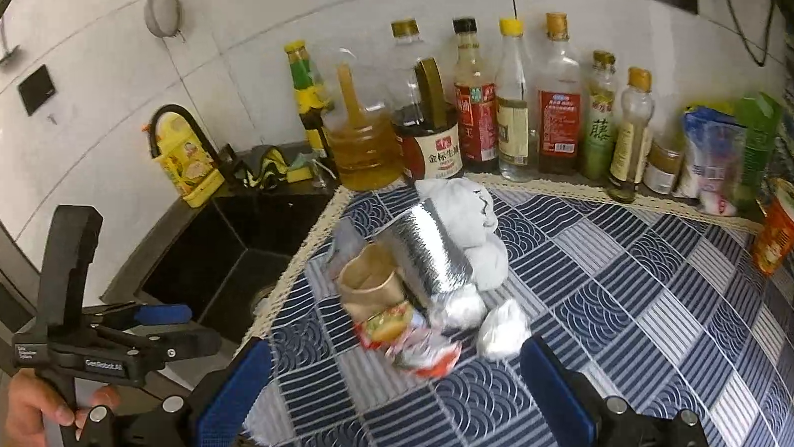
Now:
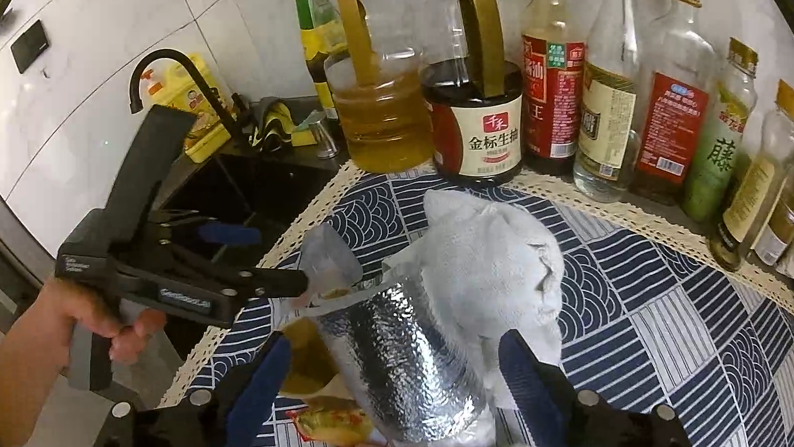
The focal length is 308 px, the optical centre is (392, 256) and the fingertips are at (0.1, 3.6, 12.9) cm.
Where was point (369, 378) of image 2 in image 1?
[412, 257]
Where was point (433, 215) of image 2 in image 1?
[422, 191]
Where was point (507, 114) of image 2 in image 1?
[450, 137]
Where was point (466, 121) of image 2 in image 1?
[424, 145]
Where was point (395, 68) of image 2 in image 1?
[374, 116]
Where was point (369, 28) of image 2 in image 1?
[355, 88]
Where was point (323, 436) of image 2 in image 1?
[382, 331]
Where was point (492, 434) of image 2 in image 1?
[482, 304]
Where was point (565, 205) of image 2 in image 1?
[497, 189]
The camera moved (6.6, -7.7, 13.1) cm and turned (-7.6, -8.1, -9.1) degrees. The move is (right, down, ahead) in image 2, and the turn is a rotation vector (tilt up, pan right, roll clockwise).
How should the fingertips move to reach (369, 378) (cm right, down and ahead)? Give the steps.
Match in image 1: (412, 257)
Lens distortion: small
Without the rotation = (412, 257) rotated by (7.6, 8.1, 9.1) degrees = (460, 222)
Parallax in y = 222 - 378 = -156 px
Pixels from centre = 222 - 256 = -34 px
Depth = (focal length * move down - pixels from centre * move ahead) / parallax = (308 * (-7.7) - (-34) * 13.1) / (-156) = (-2371.6 - (-445.4)) / (-156) = -1926.2 / (-156) = 12.3 cm
Right of the camera ≈ -1.0 cm
Down from the camera ≈ 5.2 cm
From the fingertips = (right, down, depth) - fingertips = (-1.0, 5.2, 12.3) - (0.1, 3.6, 12.9) = (-1.1, 1.6, -0.6) cm
Is that point where the fingertips would close? maybe
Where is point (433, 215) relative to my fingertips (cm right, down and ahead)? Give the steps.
Match in image 1: (422, 191)
Lens distortion: small
Without the rotation = (422, 191) rotated by (7.6, 8.1, 9.1) degrees = (483, 154)
Parallax in y = 154 - 215 = -61 px
Pixels from centre = 154 - 256 = -102 px
Depth = (focal length * move down - pixels from centre * move ahead) / parallax = (308 * (-7.7) - (-102) * 13.1) / (-61) = (-2371.6 - (-1336.2)) / (-61) = -1035.4 / (-61) = 17.0 cm
Right of the camera = (x - centre x) * depth / focal length = (433 - 392) * 17.0 / 308 = 2.3 cm
Down from the camera = (y - centre y) * depth / focal length = (215 - 256) * 17.0 / 308 = -2.3 cm
From the fingertips = (right, down, depth) - fingertips = (2.3, -2.3, 17.0) - (0.1, 3.6, 12.9) = (2.2, -5.9, 4.1) cm
Is that point where the fingertips would close? no
